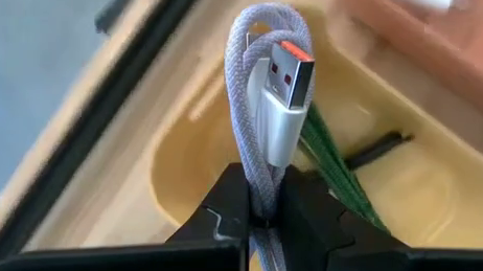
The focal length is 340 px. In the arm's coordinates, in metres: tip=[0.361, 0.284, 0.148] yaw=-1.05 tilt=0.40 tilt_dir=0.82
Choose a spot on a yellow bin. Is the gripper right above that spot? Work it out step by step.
Yellow bin: at (453, 201)
Going straight down, the gripper lands at: (282, 156)
Offset right in the picture ≈ 0.123 m
Offset up in the picture ≈ -0.033 m
Picture right, in the arm's axes = (cos(yaw), sin(yaw)) = (cos(-1.05), sin(-1.05)) = (0.498, -0.867)
Picture up, in the arm's axes = (-sin(yaw), cos(yaw)) = (0.867, 0.498)
Move = offset right · picture right + offset up · picture up = 0.123 · (0.498, -0.867) + (-0.033) · (0.867, 0.498) = (0.033, -0.123) m
Goal = tip + move = (0.361, 0.284) + (0.033, -0.123) = (0.394, 0.161) m
Length of the move = √(0.033² + (-0.123)²) = 0.127 m
Lined up (within 0.02 m)? 0.127 ≥ 0.02, so no
